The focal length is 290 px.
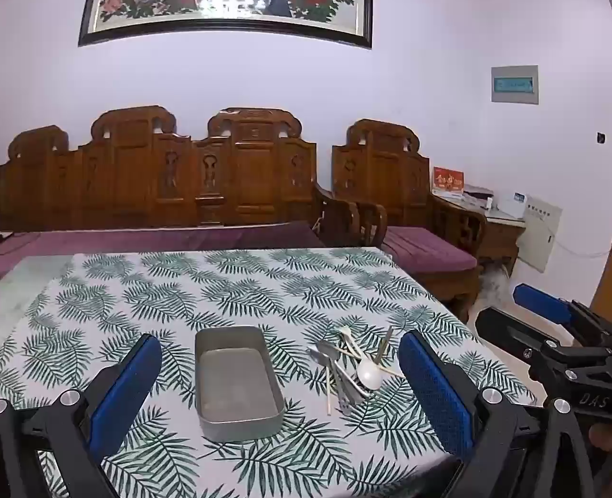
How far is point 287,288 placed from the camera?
77.1cm

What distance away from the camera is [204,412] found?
0.38m

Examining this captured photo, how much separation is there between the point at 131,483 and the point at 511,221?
209.3cm

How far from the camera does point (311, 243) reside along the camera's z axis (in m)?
1.40

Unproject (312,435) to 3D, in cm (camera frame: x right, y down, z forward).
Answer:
(1.6, 27.3, 37.1)

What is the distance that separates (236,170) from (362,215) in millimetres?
726

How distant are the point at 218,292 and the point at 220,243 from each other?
633 millimetres

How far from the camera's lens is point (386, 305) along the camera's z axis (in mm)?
739

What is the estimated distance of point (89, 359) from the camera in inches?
16.49

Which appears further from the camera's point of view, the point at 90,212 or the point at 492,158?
the point at 492,158

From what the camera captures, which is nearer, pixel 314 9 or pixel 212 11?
pixel 212 11

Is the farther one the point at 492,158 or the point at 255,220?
the point at 492,158

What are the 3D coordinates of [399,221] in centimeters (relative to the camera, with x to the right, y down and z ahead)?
(60.7, -18.0, 183.7)

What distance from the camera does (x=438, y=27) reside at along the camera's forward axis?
1545 mm

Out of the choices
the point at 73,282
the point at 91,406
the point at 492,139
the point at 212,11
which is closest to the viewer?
the point at 91,406

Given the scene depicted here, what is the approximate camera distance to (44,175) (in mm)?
1201

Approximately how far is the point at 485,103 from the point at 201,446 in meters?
2.62

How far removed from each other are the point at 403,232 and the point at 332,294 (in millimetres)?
1042

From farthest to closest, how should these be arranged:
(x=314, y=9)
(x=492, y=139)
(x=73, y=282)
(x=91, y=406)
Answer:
(x=492, y=139) > (x=314, y=9) > (x=73, y=282) > (x=91, y=406)

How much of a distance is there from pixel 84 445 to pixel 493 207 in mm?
2344

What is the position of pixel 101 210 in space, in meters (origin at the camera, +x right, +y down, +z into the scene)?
(-1.137, -0.224, 1.349)

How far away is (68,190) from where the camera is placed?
127.0 cm

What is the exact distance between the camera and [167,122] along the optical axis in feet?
4.55
